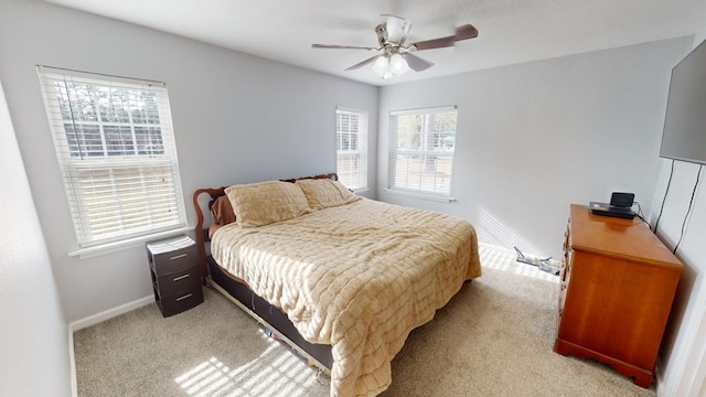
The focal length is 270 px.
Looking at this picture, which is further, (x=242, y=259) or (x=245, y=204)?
(x=245, y=204)

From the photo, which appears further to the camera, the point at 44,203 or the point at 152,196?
the point at 152,196

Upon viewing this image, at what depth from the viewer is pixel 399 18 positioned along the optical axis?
186 centimetres

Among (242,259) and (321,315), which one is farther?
(242,259)

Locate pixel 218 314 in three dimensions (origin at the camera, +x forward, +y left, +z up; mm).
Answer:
(2229, 1118, -971)

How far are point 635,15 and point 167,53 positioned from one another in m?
3.62

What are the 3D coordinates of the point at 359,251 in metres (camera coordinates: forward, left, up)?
(1.90, -0.04, -0.38)

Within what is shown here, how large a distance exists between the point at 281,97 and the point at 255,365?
2666 millimetres

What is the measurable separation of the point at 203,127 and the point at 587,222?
3.41m

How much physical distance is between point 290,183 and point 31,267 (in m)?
2.00

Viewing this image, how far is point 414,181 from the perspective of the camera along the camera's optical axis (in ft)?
14.0

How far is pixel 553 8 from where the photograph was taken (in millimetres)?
1796

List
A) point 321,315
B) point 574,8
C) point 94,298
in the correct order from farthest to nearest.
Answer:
point 94,298 → point 574,8 → point 321,315

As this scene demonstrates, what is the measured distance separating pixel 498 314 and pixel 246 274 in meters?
2.08

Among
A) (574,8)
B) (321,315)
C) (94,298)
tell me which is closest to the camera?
(321,315)

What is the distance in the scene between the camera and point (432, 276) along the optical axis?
1.89 metres

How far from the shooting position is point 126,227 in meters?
2.24

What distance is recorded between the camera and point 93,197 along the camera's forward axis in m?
2.06

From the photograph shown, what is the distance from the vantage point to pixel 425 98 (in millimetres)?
3846

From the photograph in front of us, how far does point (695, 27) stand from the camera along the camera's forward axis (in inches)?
80.6

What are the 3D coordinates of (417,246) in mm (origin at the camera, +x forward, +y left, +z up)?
(2012, -486, -361)

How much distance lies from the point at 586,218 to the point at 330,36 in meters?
2.63

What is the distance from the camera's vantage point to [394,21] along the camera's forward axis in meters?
1.89
